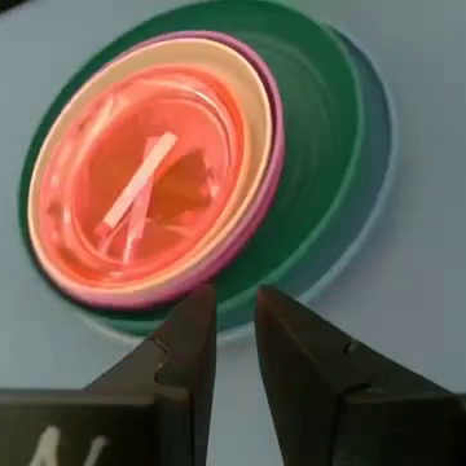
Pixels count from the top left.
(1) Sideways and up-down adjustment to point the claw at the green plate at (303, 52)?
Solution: right 2.2 in, then up 3.0 in
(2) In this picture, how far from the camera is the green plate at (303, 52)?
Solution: 10.6 in
